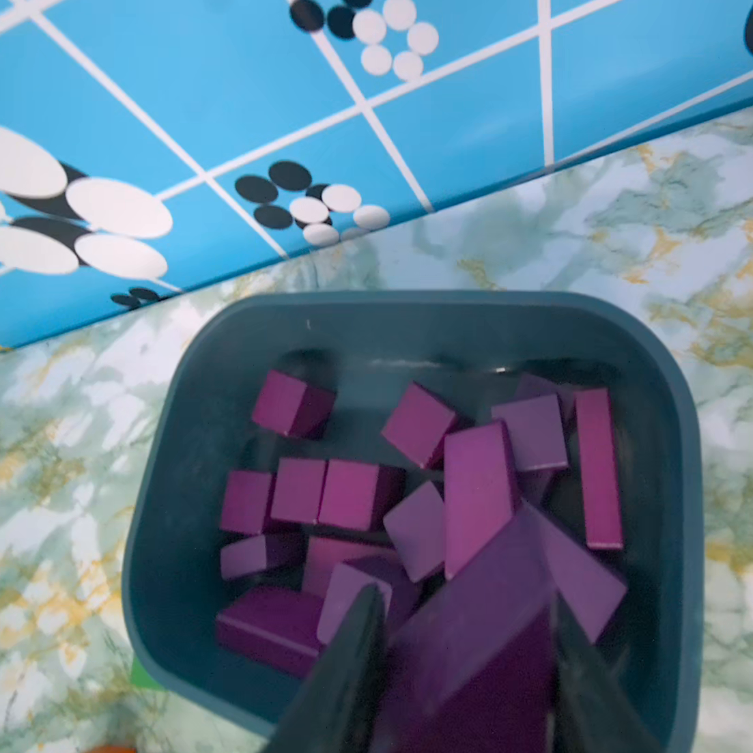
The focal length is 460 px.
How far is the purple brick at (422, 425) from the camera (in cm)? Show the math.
True size ≈ 2.9 cm
Edges: (403, 454), (440, 400)
Apparent size = √((440 - 403)² + (454 - 400)²) = 65 px
Distance = focal length · true size / apparent size = 460 · 2.9 / 65 = 20.5 cm
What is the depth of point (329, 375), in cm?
27.5
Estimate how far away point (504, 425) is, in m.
0.201
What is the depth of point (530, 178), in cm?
29.5
